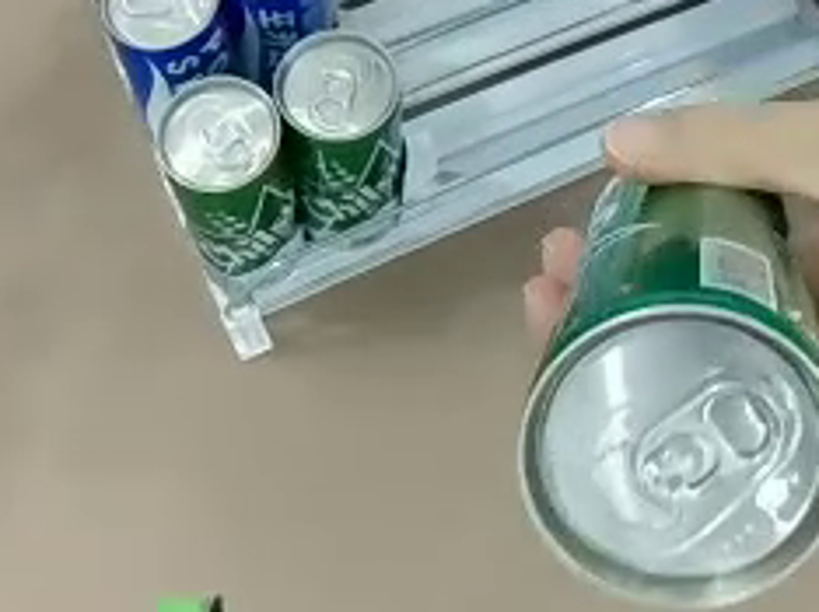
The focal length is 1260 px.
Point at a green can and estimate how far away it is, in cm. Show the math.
Location: (225, 169)
Edges: (171, 190), (283, 162)
Span in pixels = √((283 - 171)² + (190 - 162)²) = 115 px
True span ≈ 4.7 cm
Distance from the camera = focal length · true span / span in pixels = 1260 · 4.7 / 115 = 51.5 cm
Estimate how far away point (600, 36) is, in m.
0.684
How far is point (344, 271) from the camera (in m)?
0.618
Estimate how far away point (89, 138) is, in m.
0.643
